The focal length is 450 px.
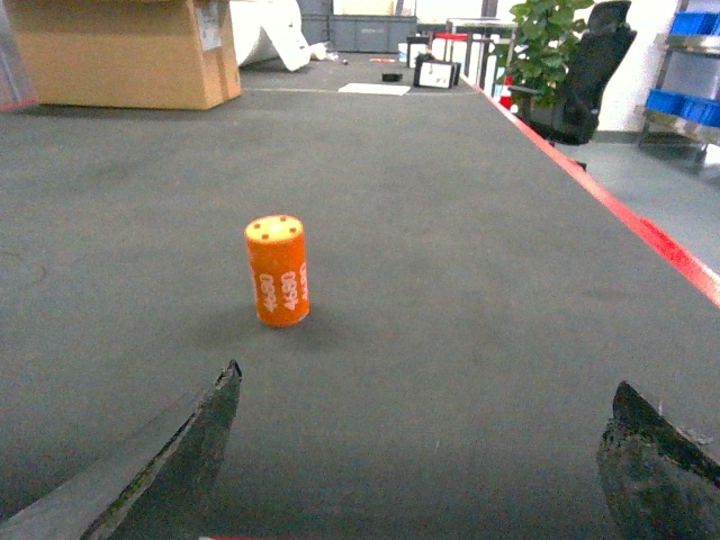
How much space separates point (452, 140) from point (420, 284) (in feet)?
1.971

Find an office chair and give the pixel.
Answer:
(579, 68)

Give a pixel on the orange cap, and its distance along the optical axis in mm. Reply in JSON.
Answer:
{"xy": [278, 271], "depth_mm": 347}

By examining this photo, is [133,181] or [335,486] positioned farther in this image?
[133,181]

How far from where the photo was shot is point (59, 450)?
279 millimetres

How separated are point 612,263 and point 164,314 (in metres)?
0.453

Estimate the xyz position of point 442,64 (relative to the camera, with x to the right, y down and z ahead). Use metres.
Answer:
(0.249, -0.718, 1.496)

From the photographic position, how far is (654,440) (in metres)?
0.083

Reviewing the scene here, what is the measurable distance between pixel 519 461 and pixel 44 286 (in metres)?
0.439

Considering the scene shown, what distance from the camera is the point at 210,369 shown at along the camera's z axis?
33.4cm

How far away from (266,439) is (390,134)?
0.809m

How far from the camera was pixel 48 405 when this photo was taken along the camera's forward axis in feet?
0.996

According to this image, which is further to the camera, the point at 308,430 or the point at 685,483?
the point at 308,430

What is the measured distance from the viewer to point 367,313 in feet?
1.300

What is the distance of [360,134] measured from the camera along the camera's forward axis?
0.967 m

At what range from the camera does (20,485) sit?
10.24 inches

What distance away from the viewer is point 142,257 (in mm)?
477

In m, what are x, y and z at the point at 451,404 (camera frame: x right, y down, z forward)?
(0.058, 0.086, 0.311)

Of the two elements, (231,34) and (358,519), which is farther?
(231,34)
